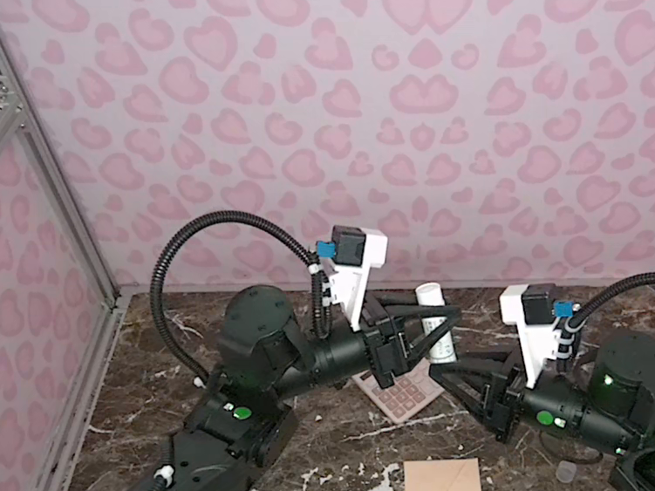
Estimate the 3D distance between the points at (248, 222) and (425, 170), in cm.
57.9
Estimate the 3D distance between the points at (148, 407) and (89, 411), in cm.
10.4
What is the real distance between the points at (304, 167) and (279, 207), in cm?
10.1
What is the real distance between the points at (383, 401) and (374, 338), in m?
0.468
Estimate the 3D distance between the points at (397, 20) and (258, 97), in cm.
23.5
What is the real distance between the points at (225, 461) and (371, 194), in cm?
69.2
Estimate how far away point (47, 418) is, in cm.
108.1
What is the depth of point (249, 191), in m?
1.109
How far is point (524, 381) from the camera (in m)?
0.607
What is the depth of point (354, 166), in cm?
108.2
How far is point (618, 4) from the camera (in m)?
0.887
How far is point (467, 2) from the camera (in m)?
0.891
